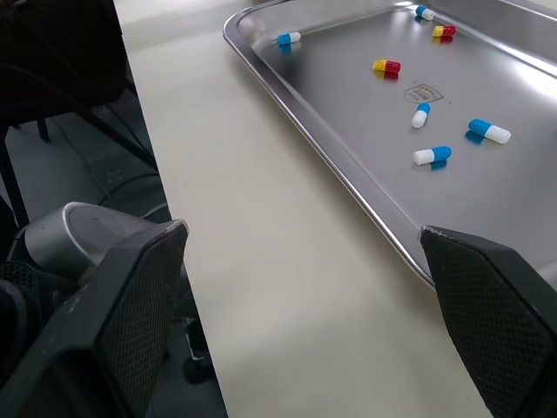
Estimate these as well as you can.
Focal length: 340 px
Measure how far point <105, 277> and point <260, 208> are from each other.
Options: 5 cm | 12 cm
12 cm
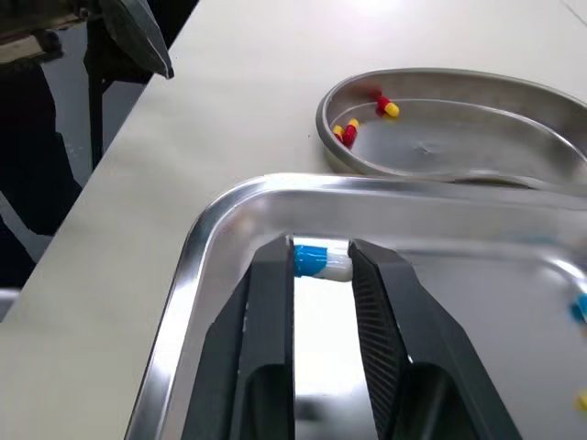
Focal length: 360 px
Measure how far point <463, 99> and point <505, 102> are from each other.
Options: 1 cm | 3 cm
3 cm
